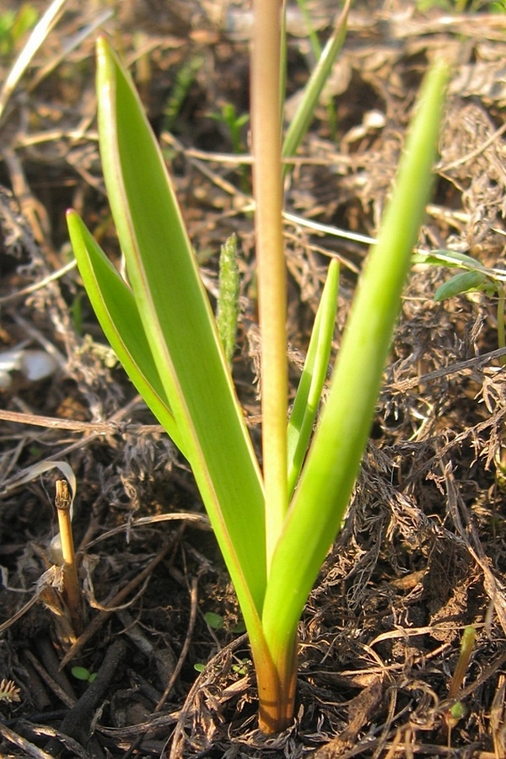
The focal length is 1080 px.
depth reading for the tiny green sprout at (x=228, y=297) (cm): 23
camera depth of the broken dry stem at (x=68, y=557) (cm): 21
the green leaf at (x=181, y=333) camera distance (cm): 18
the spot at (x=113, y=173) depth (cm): 17
